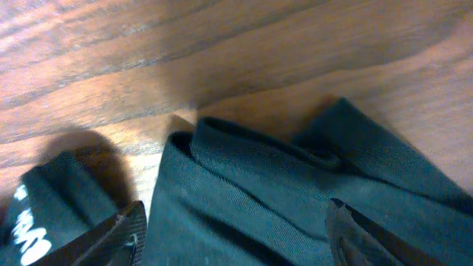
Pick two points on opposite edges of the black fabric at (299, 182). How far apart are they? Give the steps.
Actual span: about 15.2 cm
Edges: (157, 182), (451, 182)
Apparent span = 451 - 157 = 294 px
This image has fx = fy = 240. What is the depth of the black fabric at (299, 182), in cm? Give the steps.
Depth = focal length * actual span / apparent span = 240 * 15.2 / 294 = 12.4 cm
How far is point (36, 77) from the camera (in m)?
0.120
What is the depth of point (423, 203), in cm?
12.3
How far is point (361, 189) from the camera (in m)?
0.123
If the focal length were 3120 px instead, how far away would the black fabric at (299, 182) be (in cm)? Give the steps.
Depth = focal length * actual span / apparent span = 3120 * 15.2 / 294 = 161.3 cm
